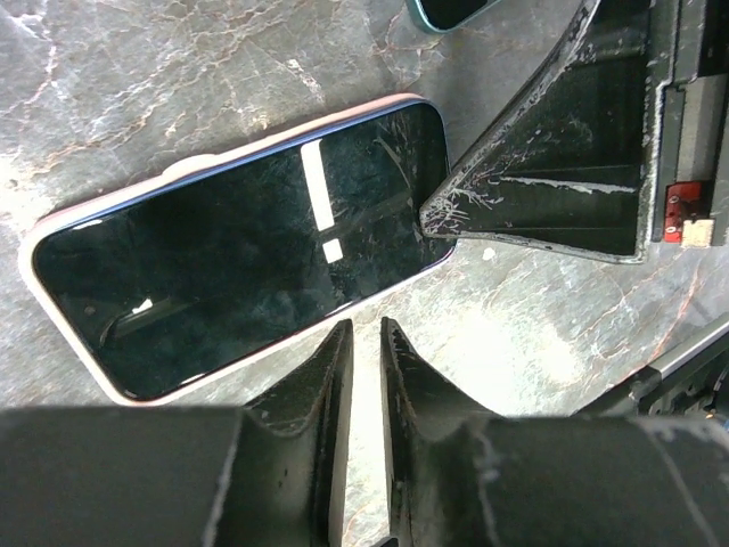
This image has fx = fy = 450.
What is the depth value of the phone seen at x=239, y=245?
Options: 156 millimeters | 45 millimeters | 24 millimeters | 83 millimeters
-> 156 millimeters
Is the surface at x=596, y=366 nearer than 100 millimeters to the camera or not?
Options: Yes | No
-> No
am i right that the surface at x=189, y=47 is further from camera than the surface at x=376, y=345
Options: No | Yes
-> No
